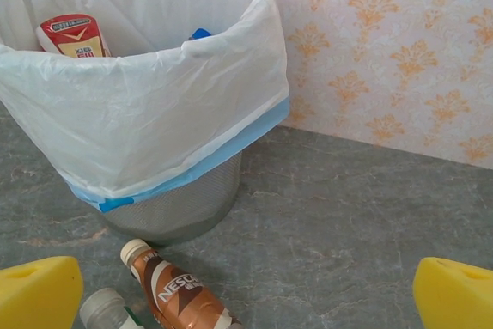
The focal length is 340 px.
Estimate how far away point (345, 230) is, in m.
0.45
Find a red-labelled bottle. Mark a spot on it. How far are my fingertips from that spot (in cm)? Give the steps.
Where the fingertips would meet: pixel (248, 272), depth ≈ 9.3 cm
Red-labelled bottle: pixel (76, 35), depth ≈ 34.1 cm
Ahead = object depth − fingertip depth = 34.1 − 9.3 = 24.8 cm
Right of the fingertips ≈ -17.5 cm
Down from the fingertips ≈ -14.9 cm
Distance = √(ahead² + right² + down²) = √(24.8² + (-17.5)² + (-14.9)²) = 33.8 cm
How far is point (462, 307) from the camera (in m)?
0.07
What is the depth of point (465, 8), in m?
0.39
